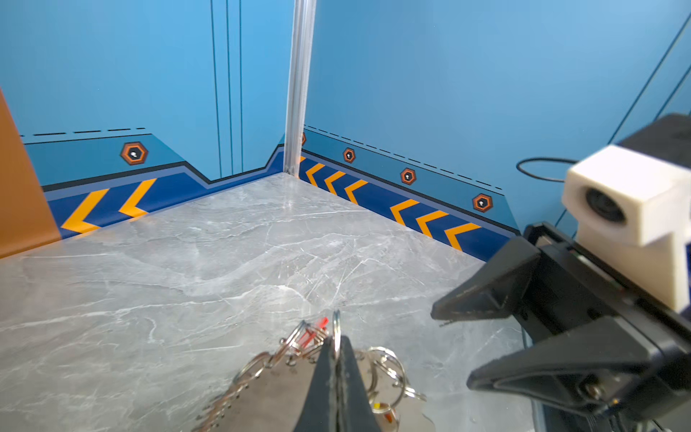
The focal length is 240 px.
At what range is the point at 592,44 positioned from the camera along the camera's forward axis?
44.4cm

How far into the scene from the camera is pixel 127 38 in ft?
1.370

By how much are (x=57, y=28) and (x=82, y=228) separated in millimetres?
306

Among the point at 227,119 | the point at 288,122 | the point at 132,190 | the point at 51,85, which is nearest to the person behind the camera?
the point at 51,85

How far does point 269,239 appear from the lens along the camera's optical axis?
50.7 cm

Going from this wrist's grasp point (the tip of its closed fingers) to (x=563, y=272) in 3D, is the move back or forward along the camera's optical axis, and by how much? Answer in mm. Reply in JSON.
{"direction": "forward", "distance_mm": 57}

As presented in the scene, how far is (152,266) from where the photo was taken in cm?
39.3

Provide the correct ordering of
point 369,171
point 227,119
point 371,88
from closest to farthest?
point 227,119, point 371,88, point 369,171

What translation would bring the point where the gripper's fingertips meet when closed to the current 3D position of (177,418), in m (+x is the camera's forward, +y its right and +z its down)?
(0.148, -0.158, 0.142)

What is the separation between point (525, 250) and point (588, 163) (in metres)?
0.067

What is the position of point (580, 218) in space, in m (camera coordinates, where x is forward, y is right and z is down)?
(0.134, 0.136, 0.004)

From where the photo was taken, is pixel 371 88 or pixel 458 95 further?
pixel 371 88

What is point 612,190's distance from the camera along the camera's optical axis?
0.354 feet

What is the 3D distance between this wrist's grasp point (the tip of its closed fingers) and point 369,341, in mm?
290

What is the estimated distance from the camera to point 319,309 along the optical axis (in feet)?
1.254

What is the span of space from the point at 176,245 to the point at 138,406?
256 mm

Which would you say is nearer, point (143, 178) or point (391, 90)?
point (143, 178)

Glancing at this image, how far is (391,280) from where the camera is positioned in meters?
0.468

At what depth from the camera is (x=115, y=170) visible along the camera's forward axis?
1.532 ft

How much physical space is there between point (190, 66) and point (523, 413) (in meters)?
0.787

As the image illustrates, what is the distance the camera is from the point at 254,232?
0.520 meters

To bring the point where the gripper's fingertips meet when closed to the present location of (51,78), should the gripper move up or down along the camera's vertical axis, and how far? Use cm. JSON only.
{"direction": "up", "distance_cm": 23.8}

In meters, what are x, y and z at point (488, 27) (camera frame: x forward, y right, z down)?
(0.512, 0.322, -0.364)

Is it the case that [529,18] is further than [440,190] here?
No

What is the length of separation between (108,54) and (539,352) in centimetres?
64.4

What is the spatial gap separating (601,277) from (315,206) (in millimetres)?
566

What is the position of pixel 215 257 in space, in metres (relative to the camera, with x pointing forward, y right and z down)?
(0.435, -0.216, 0.078)
